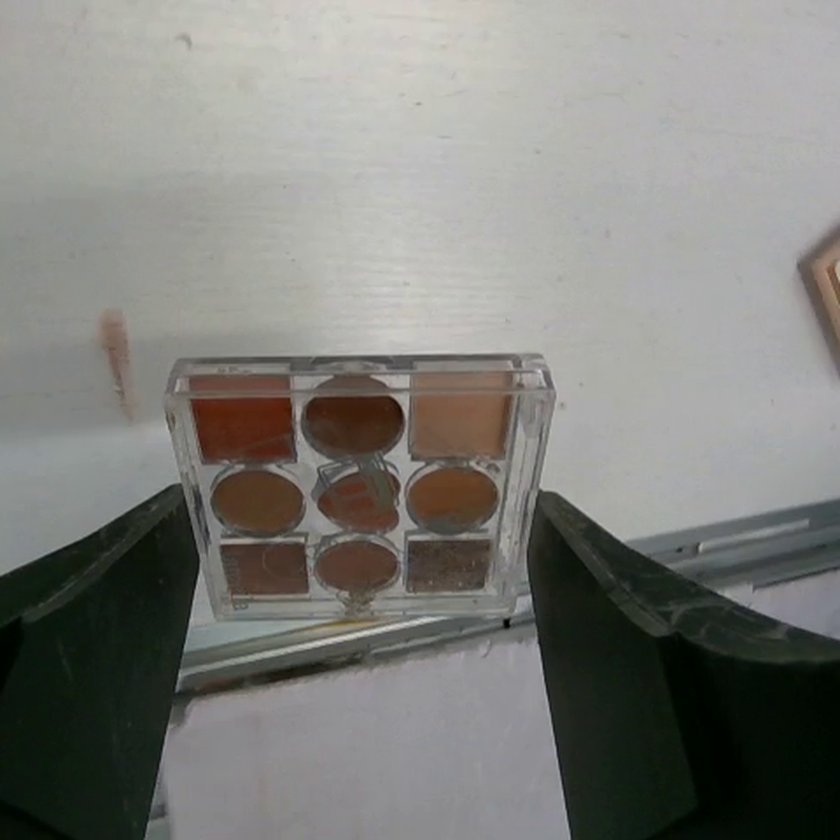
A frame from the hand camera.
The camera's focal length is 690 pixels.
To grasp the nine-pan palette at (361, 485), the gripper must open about 7.0 cm.
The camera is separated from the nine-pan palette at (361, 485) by 13.6 cm.
